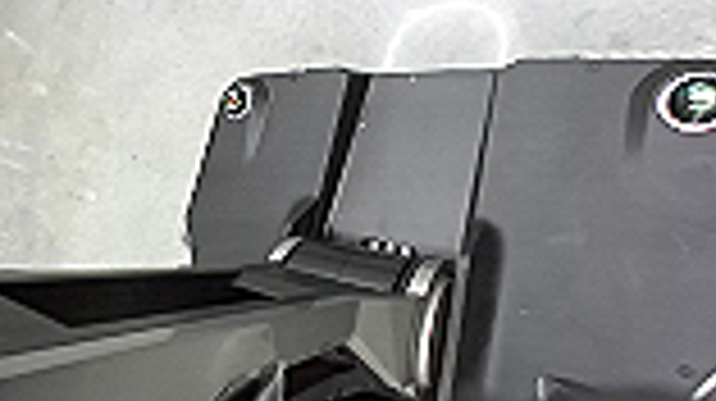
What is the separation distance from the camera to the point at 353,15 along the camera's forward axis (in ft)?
2.894

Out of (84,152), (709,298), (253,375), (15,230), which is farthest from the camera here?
(15,230)

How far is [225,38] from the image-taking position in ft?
3.442

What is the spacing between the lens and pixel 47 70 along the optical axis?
4.730ft

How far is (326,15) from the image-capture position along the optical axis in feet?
2.994

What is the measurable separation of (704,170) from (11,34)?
2.189 meters

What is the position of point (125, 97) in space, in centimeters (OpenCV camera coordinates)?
(-68.8, -30.5, 120.9)

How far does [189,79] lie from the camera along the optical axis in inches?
43.19

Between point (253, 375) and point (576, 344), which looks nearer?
point (253, 375)

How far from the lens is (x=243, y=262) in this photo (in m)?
0.549

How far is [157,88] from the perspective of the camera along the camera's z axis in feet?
3.769

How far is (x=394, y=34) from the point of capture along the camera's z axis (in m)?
0.834

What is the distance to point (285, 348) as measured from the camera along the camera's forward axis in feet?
0.710

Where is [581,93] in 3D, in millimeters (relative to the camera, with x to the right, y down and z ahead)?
(225, -108, 415)

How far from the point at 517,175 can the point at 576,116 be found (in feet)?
0.269

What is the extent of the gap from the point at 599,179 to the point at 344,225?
0.291 metres

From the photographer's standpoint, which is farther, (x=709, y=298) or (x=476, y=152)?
(x=476, y=152)

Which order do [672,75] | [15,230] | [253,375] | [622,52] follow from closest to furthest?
1. [253,375]
2. [672,75]
3. [622,52]
4. [15,230]

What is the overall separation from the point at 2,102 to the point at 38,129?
0.333 meters

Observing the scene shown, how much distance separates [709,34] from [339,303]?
2.291 feet

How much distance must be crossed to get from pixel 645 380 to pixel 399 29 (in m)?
0.714

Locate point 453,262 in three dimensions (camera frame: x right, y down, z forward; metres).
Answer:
(0.101, 0.065, 0.438)

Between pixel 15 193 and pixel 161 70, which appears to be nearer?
pixel 161 70
